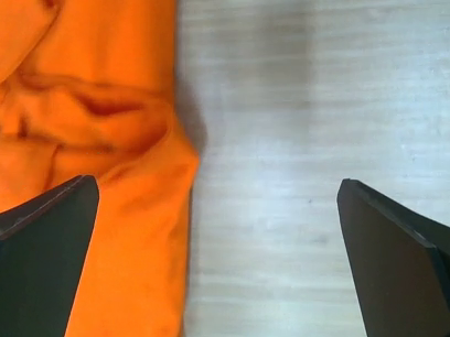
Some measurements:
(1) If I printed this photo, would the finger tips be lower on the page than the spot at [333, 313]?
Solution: no
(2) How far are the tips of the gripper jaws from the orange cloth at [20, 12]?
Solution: approx. 5.8in
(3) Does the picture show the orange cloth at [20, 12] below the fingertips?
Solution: no
